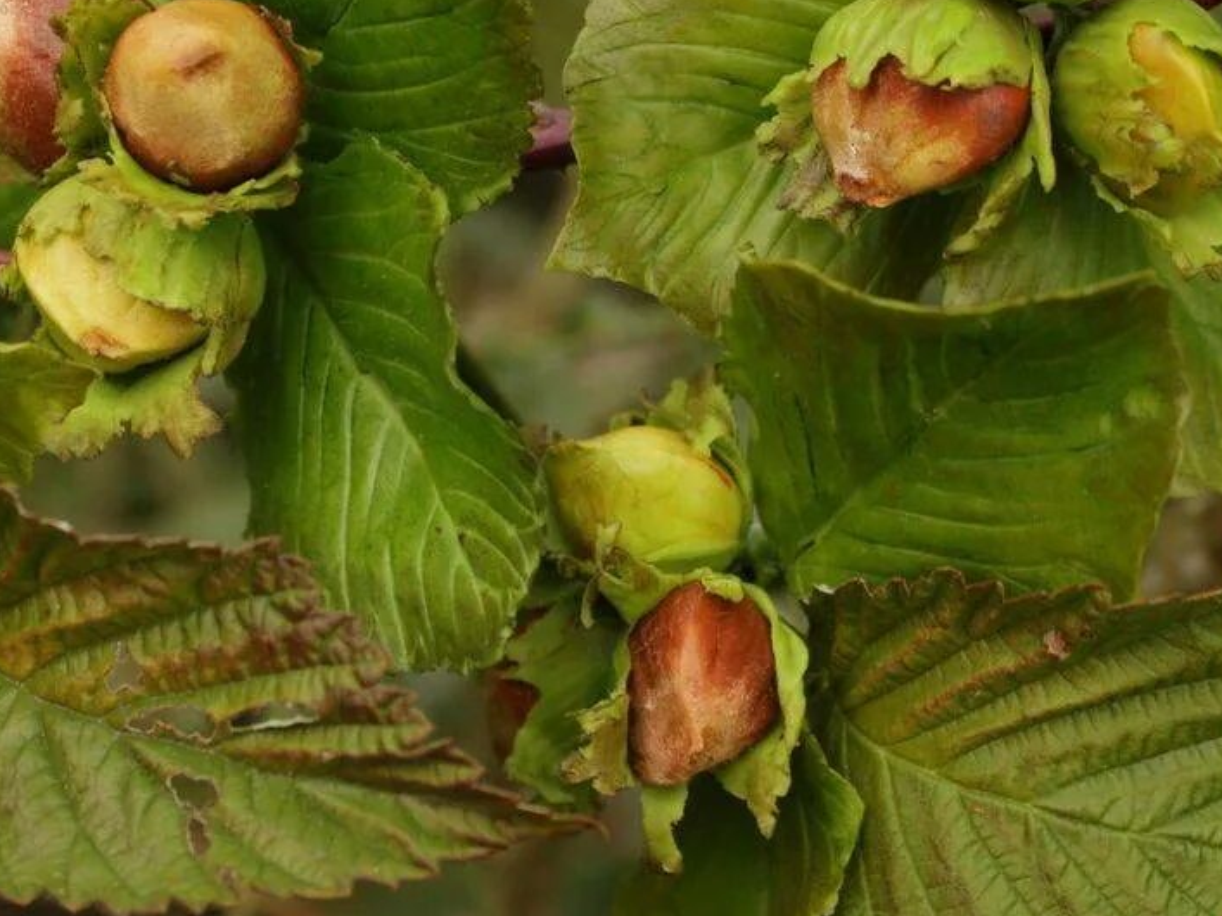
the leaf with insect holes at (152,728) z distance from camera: 28.9 centimeters
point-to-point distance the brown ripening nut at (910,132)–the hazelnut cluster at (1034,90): 1.3 centimeters
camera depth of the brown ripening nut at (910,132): 26.8 centimeters
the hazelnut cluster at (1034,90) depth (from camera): 27.3 centimeters
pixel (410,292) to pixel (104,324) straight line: 2.7 centimeters
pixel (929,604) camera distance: 27.9 centimeters
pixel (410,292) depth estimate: 27.9 centimeters
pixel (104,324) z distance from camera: 27.6 centimeters
